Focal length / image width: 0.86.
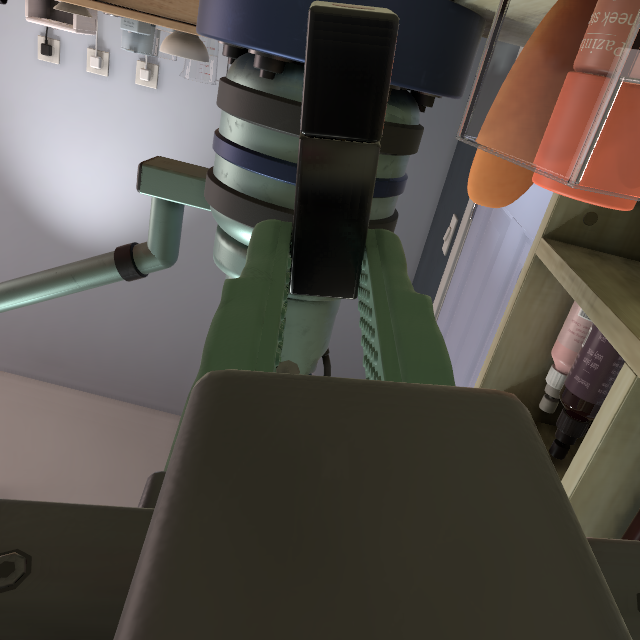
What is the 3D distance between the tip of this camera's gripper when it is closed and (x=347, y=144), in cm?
4.0

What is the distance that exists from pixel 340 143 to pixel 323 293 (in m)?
0.042

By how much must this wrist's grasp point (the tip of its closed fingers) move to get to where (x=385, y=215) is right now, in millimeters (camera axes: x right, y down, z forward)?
(42, -49, 204)

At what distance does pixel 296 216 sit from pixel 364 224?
0.018m

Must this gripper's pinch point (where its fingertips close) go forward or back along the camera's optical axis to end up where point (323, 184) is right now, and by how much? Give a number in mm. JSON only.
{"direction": "back", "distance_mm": 28}

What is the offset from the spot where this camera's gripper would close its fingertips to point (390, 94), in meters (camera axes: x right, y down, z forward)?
(0.038, -0.107, 0.147)

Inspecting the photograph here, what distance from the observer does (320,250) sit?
150 mm

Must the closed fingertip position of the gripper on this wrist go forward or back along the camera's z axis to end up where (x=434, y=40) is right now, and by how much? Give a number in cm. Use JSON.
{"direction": "forward", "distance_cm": 12.6}

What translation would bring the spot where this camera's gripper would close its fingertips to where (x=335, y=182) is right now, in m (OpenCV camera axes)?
(0.002, -0.014, -0.028)

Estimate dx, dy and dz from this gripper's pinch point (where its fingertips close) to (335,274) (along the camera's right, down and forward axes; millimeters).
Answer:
(3, 8, -14)

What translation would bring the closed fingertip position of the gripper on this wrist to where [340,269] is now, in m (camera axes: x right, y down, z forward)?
(0.004, 0.007, -0.015)

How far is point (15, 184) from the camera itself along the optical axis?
91.13 inches

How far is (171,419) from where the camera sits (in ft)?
8.781

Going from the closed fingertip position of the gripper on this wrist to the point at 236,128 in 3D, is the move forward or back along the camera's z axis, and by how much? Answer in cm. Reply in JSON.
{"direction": "forward", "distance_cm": 17.3}

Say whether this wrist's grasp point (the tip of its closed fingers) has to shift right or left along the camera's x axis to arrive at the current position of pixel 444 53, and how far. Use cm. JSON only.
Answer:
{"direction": "right", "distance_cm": 6.6}

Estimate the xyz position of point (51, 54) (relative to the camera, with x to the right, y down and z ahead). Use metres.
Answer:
(-1.004, -0.993, 2.071)

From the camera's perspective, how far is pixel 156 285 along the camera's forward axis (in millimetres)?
2439

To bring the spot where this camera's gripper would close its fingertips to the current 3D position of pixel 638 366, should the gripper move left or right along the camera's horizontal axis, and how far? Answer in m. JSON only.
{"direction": "right", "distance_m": 0.166}

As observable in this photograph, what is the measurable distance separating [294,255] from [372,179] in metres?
0.029

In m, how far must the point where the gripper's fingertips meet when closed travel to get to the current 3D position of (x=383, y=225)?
0.207
